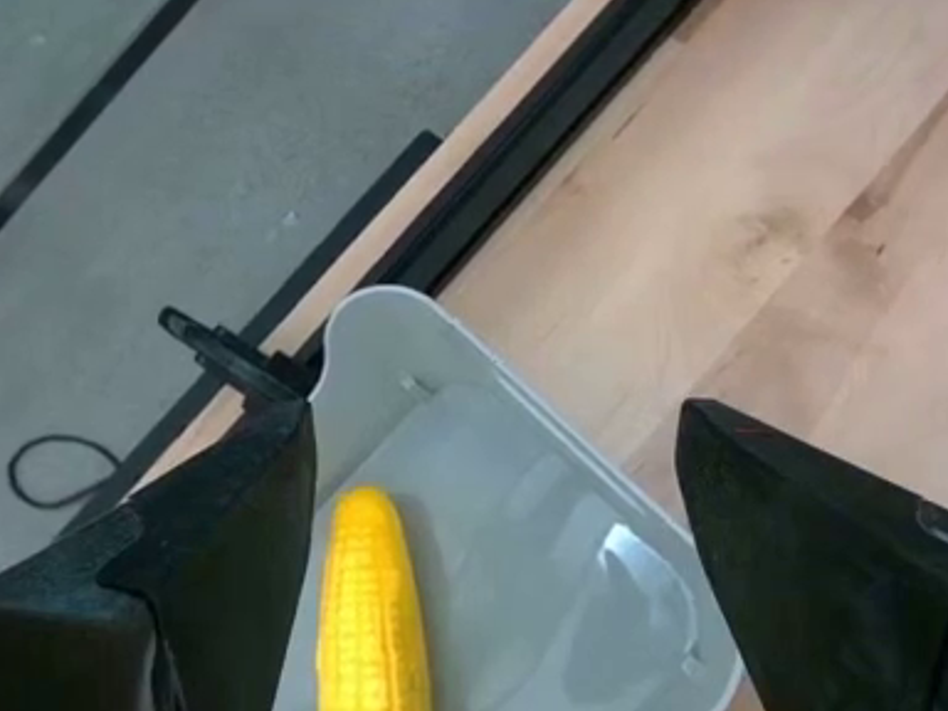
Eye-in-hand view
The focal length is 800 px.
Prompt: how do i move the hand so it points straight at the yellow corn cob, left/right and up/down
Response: Correction is 3 cm to the left and 12 cm down.

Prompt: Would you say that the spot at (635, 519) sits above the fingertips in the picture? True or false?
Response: False.

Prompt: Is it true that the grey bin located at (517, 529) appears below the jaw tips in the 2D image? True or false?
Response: True.

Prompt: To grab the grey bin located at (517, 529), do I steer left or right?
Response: Hmm, right.

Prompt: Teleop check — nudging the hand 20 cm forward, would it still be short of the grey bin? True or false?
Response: false

